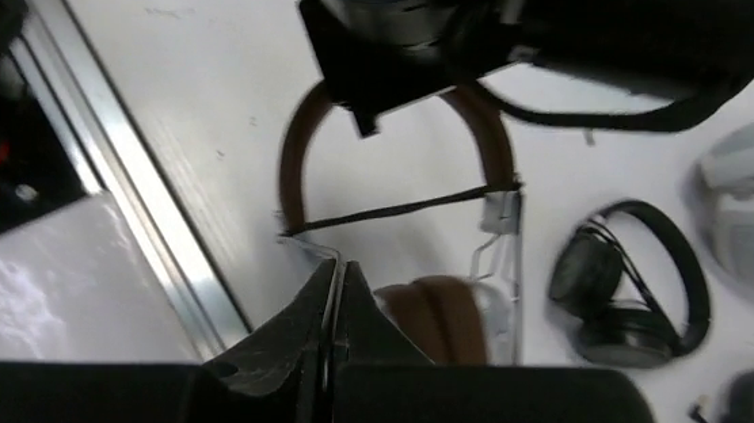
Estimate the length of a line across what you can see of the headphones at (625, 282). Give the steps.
Real span ≈ 12.9 cm
Edge pixels: (591, 217), (667, 361)
Span in the image = sqrt((667 - 591)^2 + (361 - 217)^2) = 163 px
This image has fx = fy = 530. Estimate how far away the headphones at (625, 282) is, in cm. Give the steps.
Depth = focal length * real span / span in the image = 530 * 12.9 / 163 = 41.9 cm
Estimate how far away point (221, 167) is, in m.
0.428
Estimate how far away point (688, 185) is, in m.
0.557
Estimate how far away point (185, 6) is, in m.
0.466
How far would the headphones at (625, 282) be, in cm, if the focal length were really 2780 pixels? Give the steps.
Depth = focal length * real span / span in the image = 2780 * 12.9 / 163 = 220.0 cm
